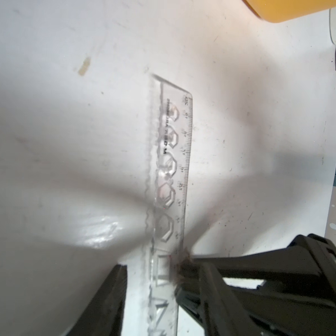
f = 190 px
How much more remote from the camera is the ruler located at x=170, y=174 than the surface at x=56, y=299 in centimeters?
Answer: 3.3
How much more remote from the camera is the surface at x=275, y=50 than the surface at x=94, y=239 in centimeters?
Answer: 9.4
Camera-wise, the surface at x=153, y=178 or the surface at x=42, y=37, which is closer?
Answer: surface at x=42, y=37
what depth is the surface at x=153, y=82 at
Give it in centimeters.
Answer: 9.3
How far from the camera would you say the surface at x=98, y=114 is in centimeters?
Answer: 7.7
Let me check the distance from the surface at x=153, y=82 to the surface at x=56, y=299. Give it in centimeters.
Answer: 10.0
